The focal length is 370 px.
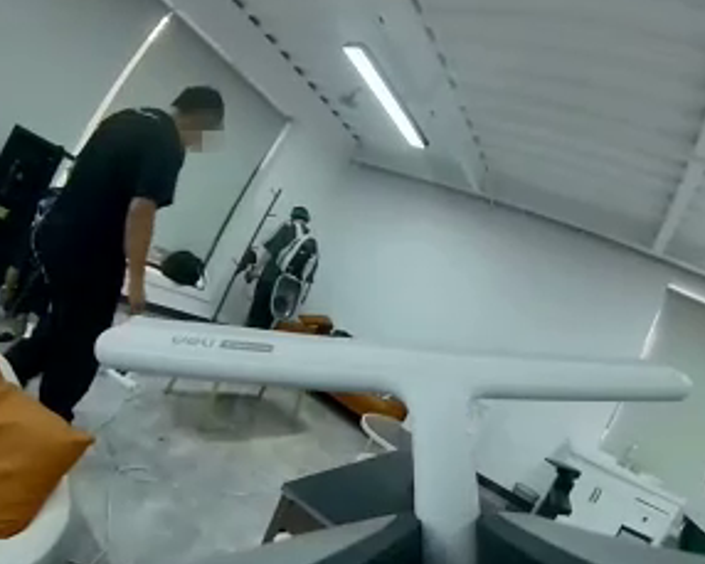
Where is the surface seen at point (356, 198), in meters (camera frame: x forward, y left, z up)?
(4.820, -0.030, 1.073)

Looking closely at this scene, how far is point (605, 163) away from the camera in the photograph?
2405 millimetres

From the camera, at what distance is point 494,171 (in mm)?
3605

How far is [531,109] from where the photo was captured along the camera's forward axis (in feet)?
7.966

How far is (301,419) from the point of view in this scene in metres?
2.877

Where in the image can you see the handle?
(440,550)

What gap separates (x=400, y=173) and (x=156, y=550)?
4.356 meters

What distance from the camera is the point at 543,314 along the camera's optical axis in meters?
3.205

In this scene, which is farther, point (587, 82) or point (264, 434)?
point (264, 434)

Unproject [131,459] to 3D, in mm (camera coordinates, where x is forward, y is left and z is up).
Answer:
(1521, 1028, -753)

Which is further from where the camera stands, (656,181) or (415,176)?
(415,176)

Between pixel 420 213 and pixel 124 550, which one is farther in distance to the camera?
pixel 420 213

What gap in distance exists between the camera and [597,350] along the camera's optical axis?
2838 millimetres

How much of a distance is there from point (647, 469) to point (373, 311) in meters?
3.194

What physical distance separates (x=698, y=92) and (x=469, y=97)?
169.7 centimetres

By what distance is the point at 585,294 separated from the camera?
120.12 inches

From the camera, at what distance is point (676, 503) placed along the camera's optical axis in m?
1.737

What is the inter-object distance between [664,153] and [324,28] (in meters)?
2.758
